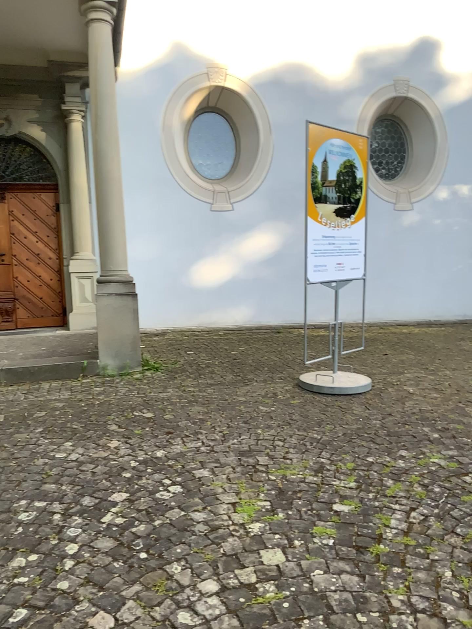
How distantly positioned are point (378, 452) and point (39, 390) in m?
2.96

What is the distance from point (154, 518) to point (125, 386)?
7.76ft

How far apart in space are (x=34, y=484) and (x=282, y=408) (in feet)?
6.30

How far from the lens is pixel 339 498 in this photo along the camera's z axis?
2.59 m

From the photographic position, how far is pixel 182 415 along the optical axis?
151 inches

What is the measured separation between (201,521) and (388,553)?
0.82m

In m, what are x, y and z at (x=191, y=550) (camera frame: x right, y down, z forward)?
(-0.18, 1.00, 2.16)

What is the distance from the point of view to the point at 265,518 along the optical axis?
240cm

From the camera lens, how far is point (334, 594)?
1893mm

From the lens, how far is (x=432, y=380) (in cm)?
473

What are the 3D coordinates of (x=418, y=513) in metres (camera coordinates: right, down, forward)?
(0.86, 0.97, 2.44)

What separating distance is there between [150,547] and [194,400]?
6.71 ft

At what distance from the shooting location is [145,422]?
3.68 metres

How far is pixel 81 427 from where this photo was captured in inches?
141

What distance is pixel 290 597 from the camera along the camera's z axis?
1883 mm

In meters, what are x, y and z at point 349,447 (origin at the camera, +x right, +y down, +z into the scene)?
(0.71, 0.87, 3.26)

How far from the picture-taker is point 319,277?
4648mm
